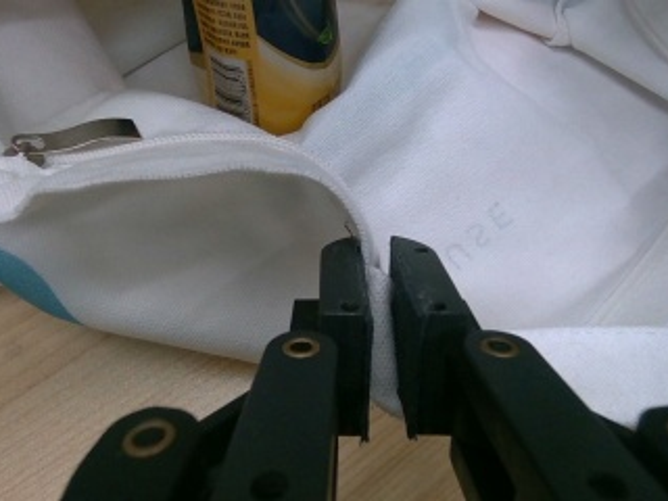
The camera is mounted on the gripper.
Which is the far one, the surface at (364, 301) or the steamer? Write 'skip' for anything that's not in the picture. skip
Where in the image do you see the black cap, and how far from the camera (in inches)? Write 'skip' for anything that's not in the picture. skip
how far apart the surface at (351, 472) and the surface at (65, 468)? Around 3.2 inches.
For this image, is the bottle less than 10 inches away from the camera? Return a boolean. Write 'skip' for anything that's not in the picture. True
